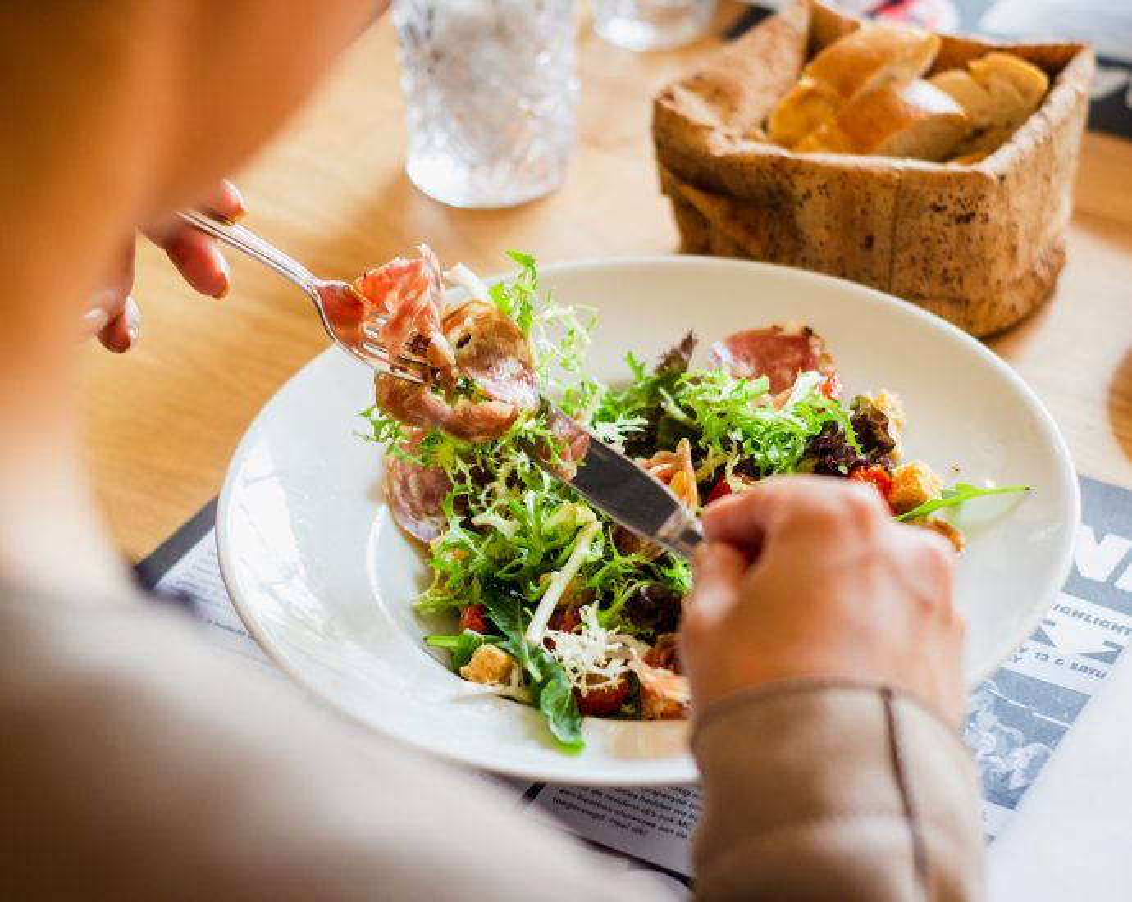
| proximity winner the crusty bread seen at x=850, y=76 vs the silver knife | silver knife |
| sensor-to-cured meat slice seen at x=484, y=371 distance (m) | 0.680 |
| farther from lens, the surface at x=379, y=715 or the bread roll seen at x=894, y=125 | bread roll seen at x=894, y=125 |
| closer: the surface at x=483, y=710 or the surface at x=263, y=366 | surface at x=483, y=710 |
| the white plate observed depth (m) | 0.699 |
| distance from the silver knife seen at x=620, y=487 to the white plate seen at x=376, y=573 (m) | 0.096 |
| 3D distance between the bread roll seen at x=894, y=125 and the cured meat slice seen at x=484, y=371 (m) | 0.249 |
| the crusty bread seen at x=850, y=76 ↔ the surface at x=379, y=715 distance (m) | 0.388 |
